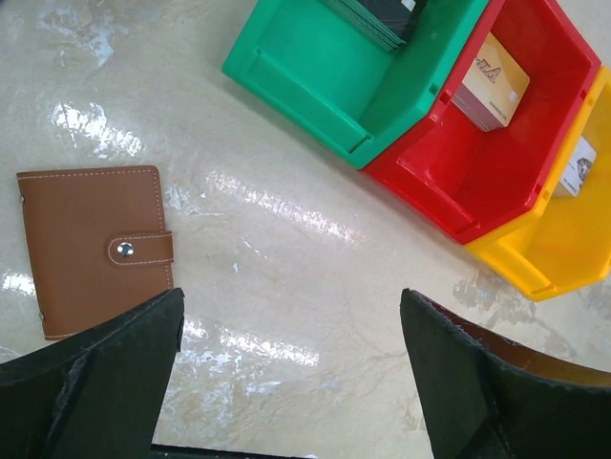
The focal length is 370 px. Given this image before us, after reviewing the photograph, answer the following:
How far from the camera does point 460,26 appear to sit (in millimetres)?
244

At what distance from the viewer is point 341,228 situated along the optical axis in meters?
0.31

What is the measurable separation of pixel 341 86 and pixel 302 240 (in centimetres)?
12.7

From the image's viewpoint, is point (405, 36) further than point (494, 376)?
Yes

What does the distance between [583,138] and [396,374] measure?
11.82 inches

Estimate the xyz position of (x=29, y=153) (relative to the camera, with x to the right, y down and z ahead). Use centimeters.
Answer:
(-17.4, -4.9, 22.7)

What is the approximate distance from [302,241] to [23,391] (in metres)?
0.24

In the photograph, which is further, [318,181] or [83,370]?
[318,181]

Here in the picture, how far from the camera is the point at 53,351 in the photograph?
8.2cm

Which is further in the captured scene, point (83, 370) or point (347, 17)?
point (347, 17)

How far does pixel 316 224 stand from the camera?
304 mm

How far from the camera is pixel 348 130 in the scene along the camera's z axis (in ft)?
0.85

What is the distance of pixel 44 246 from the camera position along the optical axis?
0.22 m

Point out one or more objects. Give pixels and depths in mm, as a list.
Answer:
- card holder (95, 249): 231 mm

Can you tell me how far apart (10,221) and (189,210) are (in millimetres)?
106

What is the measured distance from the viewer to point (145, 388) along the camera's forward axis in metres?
0.11

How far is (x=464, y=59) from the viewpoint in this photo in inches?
9.72

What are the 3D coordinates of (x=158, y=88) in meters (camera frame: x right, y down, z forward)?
(-0.104, -0.098, 0.250)
